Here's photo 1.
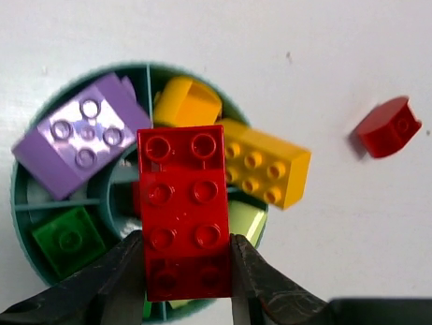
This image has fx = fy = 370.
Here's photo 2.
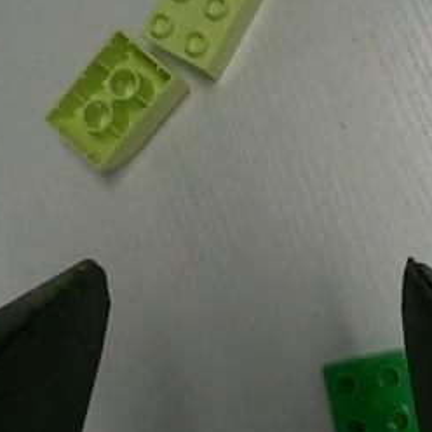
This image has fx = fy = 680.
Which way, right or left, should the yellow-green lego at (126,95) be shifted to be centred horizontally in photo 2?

right

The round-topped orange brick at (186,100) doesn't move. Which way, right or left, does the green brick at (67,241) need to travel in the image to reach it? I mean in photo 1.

right

